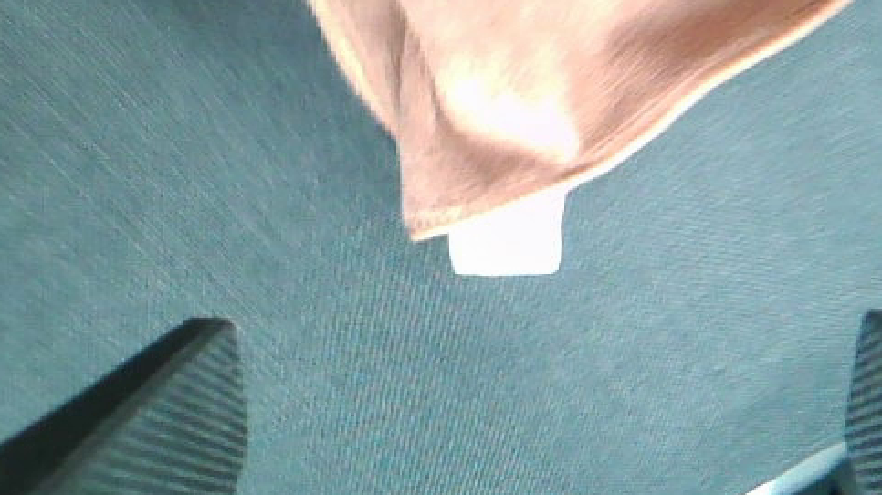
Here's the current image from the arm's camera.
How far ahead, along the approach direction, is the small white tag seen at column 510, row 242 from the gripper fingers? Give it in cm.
11.3 cm
